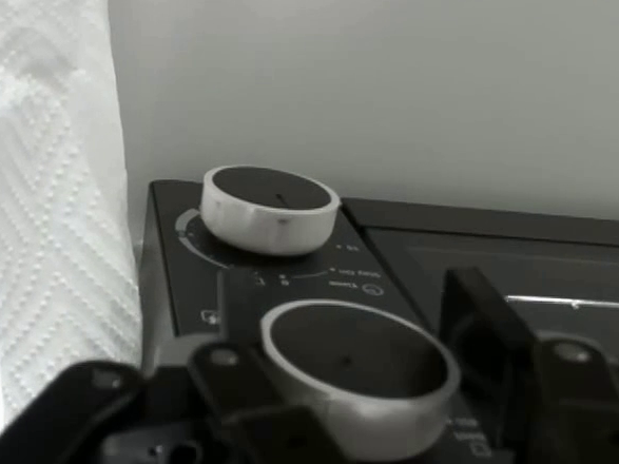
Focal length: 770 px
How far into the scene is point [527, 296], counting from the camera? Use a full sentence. Point [527, 296] has a depth from the camera of 254 millimeters.
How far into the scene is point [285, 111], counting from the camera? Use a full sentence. Point [285, 111] has a depth from the camera of 310 millimeters.
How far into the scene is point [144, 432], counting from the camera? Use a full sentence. Point [144, 432] has a depth from the camera of 113 millimeters.
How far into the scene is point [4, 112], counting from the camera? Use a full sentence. Point [4, 112] has a depth from the camera of 239 millimeters.
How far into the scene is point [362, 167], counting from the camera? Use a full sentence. Point [362, 167] has a depth from the camera of 327 millimeters.
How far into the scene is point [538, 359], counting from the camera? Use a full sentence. Point [538, 359] has a depth from the camera of 130 millimeters.
